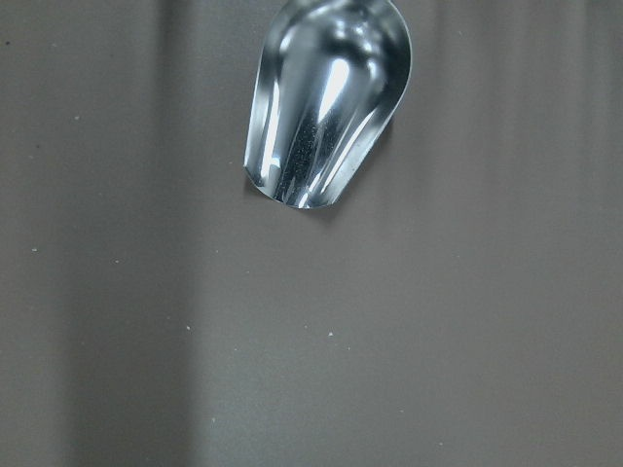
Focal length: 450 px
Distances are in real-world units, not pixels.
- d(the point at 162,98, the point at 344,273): 7 in
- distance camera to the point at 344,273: 13 in
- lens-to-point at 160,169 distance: 12 in
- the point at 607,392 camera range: 14 in
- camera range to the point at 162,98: 12 in
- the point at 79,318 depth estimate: 12 in
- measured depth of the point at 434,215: 13 in
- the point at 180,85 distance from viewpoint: 12 in
